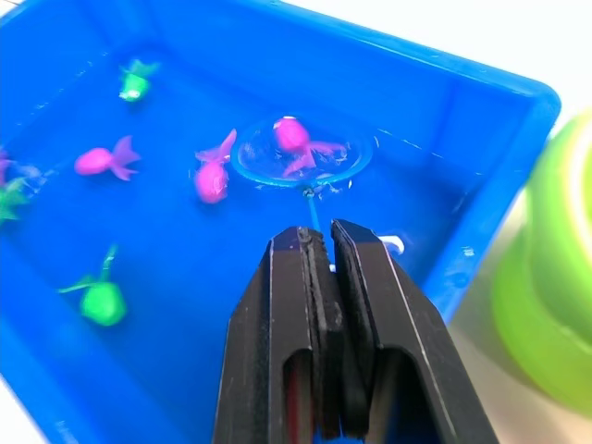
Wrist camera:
estimated depth of the spot at (x=351, y=65)	17.9 cm
estimated depth of the spot at (x=360, y=327)	6.0 cm
estimated depth of the spot at (x=33, y=237)	20.9 cm
estimated depth of the spot at (x=546, y=101)	13.9 cm
